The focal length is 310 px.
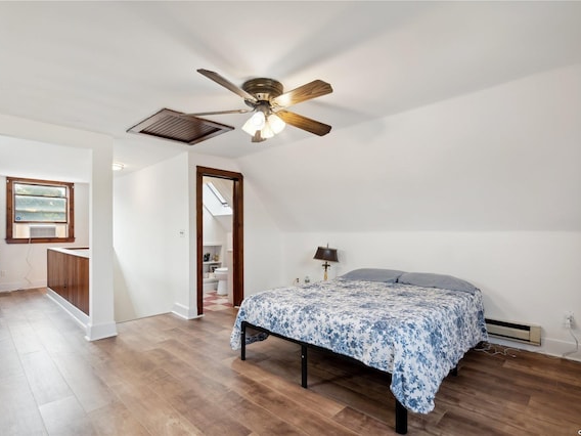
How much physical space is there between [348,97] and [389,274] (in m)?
2.32

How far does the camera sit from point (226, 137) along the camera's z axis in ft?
12.9

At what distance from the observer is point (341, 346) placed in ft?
7.81

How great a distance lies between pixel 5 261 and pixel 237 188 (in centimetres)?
511

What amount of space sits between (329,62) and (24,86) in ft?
8.12

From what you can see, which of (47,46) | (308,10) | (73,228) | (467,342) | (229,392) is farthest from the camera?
(73,228)

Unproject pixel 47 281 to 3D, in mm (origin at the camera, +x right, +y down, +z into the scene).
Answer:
(-4870, 1281, 6256)

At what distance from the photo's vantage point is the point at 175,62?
2.19m

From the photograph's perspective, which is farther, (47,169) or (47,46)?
(47,169)

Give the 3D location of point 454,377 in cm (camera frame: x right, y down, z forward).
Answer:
(143, 138, 275)

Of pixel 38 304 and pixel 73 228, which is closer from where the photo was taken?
pixel 38 304

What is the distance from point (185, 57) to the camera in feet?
6.98

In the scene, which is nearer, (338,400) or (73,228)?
(338,400)

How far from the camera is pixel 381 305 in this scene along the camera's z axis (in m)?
2.77

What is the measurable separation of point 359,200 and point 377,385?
2352mm

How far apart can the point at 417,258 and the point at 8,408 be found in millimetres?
4261

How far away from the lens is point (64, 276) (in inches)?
196

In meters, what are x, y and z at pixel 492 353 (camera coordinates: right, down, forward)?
(2.10, 1.41, 3.30)

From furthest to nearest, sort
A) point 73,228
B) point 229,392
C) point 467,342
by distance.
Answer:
point 73,228
point 467,342
point 229,392

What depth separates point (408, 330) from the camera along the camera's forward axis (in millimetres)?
2131

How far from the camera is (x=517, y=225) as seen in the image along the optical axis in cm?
340

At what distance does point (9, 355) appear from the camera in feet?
10.4

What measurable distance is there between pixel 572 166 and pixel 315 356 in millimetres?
2915
